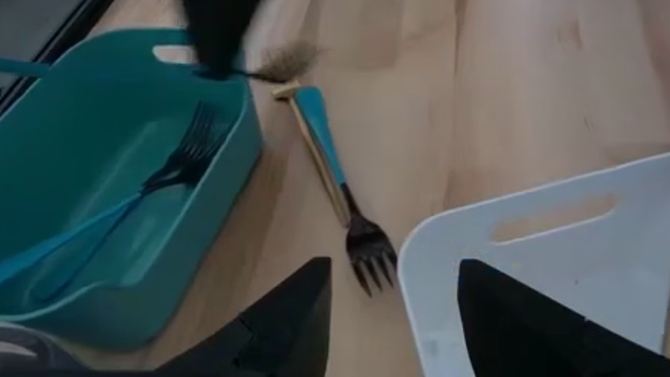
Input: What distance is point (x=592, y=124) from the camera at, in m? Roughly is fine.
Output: about 0.30 m
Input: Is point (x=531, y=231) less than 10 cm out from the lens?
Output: no
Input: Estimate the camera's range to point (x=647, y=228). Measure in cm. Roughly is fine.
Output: about 21 cm
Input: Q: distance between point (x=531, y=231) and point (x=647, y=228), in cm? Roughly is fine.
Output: about 6 cm
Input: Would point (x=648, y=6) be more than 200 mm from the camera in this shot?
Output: yes
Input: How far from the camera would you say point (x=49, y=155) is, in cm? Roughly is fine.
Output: about 34 cm
